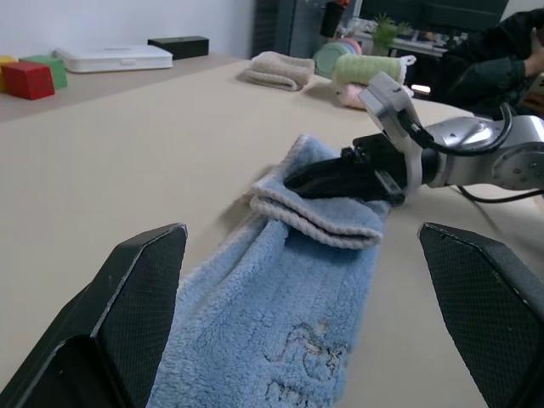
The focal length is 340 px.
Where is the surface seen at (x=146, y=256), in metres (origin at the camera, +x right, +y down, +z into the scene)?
(-0.028, 0.011, 0.076)

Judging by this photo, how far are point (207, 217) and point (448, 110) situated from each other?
62.5 cm

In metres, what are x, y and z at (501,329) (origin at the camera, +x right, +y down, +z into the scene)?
(0.046, 0.025, 0.066)

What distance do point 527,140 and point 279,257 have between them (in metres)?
0.228

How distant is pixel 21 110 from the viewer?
0.406 metres

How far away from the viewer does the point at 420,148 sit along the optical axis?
0.906 ft

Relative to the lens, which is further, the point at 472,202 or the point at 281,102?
the point at 281,102

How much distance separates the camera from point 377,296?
0.222 m

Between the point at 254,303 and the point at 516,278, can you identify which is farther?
the point at 254,303

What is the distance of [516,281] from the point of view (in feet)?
0.211

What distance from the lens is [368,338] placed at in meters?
0.193

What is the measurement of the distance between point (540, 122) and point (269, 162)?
0.250 m

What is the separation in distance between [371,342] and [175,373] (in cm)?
10.8

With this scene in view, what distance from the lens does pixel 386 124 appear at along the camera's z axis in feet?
0.865

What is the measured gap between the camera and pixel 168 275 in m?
0.089

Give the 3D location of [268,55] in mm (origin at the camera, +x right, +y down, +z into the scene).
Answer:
(-6, -330, 731)

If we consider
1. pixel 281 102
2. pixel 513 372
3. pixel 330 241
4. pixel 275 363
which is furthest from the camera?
pixel 281 102

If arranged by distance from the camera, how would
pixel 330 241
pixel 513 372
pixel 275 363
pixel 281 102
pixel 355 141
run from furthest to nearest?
1. pixel 281 102
2. pixel 355 141
3. pixel 330 241
4. pixel 275 363
5. pixel 513 372

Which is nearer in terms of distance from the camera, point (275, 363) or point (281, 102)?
point (275, 363)

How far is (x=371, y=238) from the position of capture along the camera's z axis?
23.5 cm

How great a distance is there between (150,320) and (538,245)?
1.173 ft

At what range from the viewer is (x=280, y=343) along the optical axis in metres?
0.174

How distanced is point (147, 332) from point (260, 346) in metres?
0.108
